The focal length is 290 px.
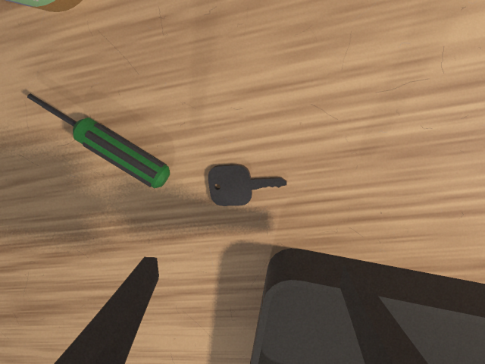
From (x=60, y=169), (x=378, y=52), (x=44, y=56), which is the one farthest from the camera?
(x=60, y=169)

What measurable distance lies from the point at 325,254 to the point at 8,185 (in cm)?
23.2

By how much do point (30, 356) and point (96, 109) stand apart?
0.849 feet

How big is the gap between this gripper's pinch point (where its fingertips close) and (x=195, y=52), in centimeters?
12.2

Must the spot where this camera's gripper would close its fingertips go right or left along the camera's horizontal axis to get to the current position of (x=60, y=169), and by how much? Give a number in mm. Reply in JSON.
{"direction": "left", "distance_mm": 129}

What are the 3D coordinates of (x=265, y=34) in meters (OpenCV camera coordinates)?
(0.012, -0.078, 0.154)

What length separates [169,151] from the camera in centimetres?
18.5

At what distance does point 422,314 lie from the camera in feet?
0.635

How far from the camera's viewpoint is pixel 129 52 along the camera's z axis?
168mm

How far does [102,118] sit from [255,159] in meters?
0.100

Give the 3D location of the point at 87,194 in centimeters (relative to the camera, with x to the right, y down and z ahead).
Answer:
(-10.9, 0.9, 20.6)

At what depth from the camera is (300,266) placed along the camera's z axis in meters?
0.176

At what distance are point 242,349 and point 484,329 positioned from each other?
167mm

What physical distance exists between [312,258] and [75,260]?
0.181m

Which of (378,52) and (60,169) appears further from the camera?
(60,169)

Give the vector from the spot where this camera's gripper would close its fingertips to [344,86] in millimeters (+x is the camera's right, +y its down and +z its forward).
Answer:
(51, -96, 9)

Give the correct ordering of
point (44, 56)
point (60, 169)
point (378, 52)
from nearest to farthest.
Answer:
point (378, 52) → point (44, 56) → point (60, 169)

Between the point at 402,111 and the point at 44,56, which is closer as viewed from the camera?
the point at 402,111

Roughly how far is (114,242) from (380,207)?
0.608 ft

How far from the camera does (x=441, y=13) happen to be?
0.456 feet

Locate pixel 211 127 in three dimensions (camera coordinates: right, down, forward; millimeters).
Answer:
(-18, -33, 175)

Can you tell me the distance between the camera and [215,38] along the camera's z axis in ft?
0.519

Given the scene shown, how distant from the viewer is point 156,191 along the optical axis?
0.644 feet

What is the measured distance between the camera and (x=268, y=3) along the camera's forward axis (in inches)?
5.86

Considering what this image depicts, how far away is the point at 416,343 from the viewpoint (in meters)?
0.202

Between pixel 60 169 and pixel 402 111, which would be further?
pixel 60 169
